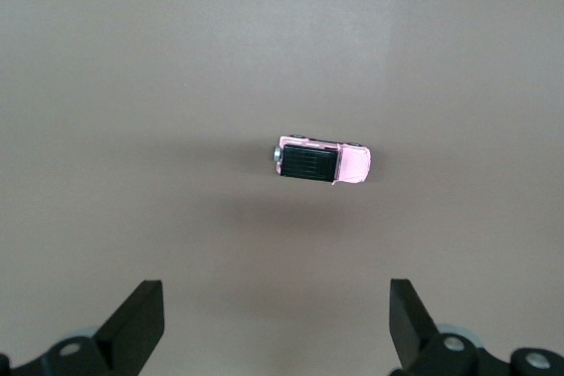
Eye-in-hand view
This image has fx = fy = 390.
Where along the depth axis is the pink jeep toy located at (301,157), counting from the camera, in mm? I'd say 488 mm.
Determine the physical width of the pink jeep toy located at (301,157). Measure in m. I'd put it at 0.051 m.
